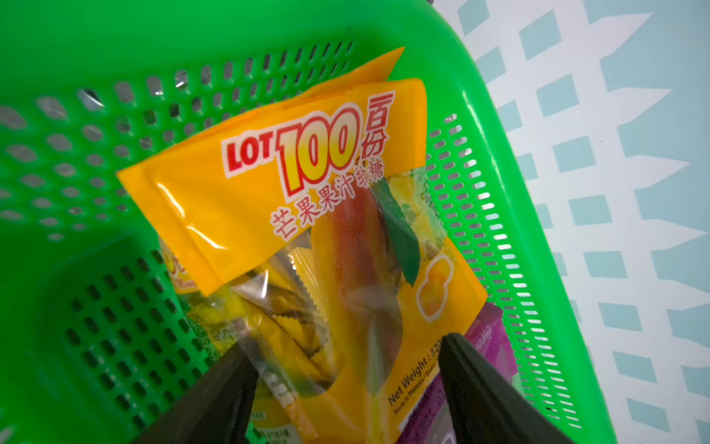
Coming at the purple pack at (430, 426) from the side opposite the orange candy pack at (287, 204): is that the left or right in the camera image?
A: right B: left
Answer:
A
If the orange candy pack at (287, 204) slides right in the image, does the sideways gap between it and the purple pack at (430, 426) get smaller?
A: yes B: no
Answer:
A
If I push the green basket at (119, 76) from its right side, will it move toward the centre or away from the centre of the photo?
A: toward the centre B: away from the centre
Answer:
B
